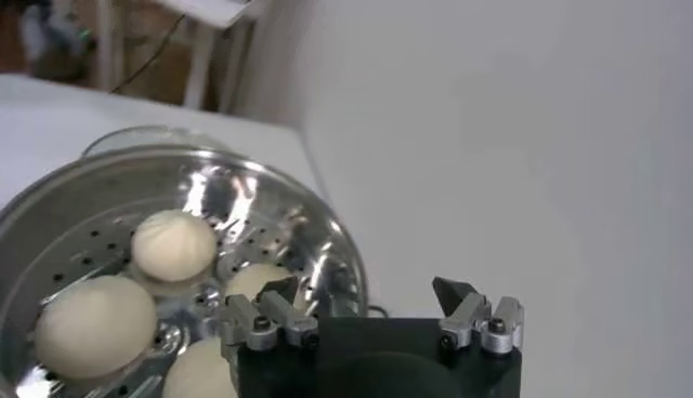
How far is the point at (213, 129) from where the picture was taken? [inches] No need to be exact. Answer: 31 inches, roughly.
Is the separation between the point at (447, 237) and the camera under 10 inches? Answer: no
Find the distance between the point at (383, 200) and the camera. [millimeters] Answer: Around 604 millimeters.
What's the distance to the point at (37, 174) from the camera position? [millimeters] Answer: Its depth is about 530 millimeters.
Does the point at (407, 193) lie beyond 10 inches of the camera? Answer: yes
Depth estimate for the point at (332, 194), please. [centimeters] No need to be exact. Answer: The camera is 76 centimeters from the point at (332, 194).
